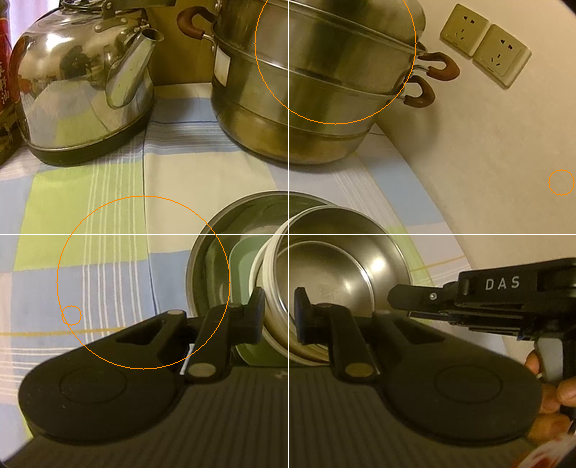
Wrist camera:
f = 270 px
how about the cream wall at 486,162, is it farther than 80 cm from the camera No.
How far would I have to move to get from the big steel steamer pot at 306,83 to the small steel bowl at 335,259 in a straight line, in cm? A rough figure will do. 19 cm.
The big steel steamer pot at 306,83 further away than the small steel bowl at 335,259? Yes.
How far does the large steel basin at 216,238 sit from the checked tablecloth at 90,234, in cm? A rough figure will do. 15 cm.
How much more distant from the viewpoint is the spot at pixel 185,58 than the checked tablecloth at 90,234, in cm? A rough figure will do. 14 cm.
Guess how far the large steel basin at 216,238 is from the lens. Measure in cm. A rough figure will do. 25 cm.
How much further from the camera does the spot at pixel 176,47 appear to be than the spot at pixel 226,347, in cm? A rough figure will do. 29 cm.
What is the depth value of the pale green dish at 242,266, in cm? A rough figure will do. 27 cm.
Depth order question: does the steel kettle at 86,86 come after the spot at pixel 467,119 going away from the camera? No.
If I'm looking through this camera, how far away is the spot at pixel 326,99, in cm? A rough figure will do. 28 cm.
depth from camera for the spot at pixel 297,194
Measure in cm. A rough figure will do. 30 cm.
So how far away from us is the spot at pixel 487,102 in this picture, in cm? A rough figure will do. 30 cm.
